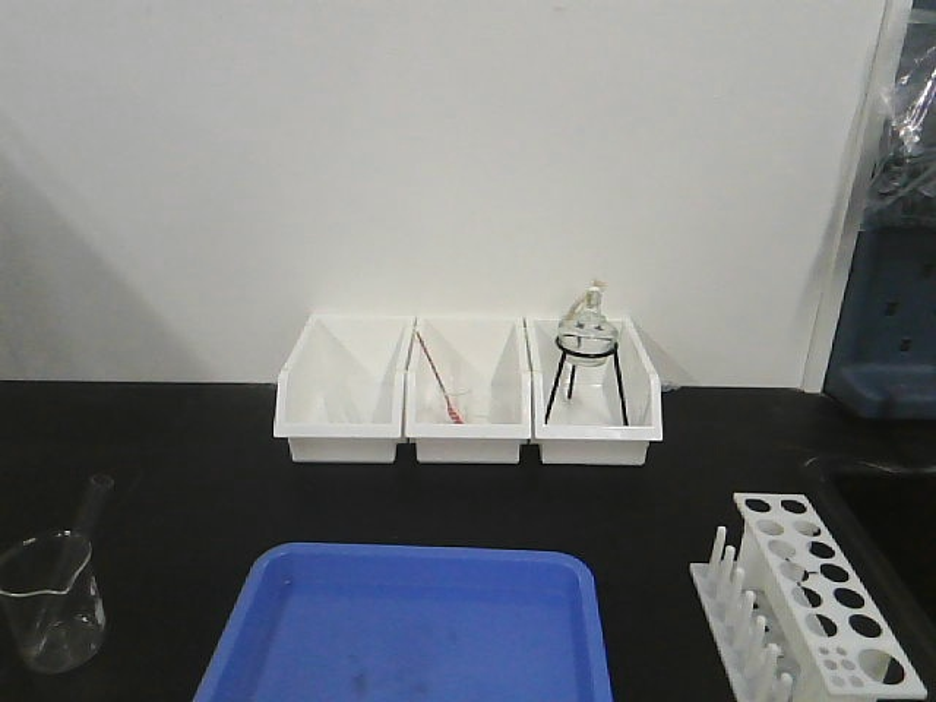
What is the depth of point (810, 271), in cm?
102.6
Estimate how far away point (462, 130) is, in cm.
94.7
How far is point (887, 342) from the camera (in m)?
1.032
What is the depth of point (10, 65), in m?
0.917
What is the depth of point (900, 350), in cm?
104.6
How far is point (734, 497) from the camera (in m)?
0.700
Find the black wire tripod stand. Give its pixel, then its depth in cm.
(563, 351), 104.7 cm
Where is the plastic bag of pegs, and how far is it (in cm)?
(901, 185), 87.5 cm
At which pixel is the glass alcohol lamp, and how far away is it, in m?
(590, 342), 0.941 m
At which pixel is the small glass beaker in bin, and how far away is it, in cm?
(457, 395), 104.4 cm
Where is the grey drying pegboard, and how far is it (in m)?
(884, 361), 1.038 m
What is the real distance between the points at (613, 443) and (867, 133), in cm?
51.7
